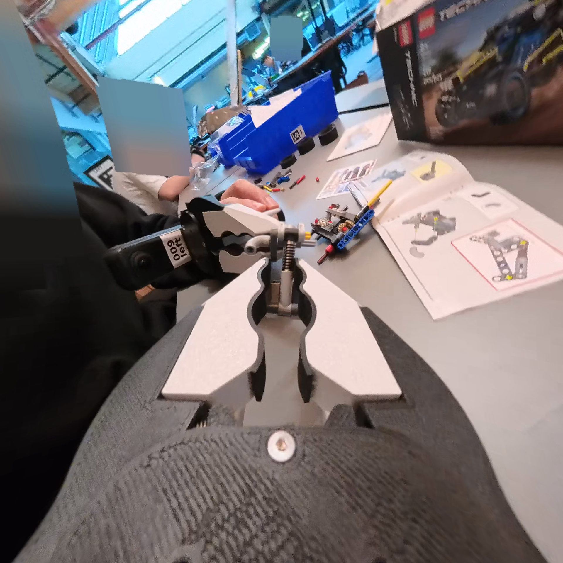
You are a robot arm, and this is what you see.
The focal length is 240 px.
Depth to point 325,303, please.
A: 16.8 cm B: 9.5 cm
B
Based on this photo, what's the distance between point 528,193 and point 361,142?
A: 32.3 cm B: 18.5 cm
A
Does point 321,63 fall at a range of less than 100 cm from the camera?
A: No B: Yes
A
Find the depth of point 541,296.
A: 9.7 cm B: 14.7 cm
B
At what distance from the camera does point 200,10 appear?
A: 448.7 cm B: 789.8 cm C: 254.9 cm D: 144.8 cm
A
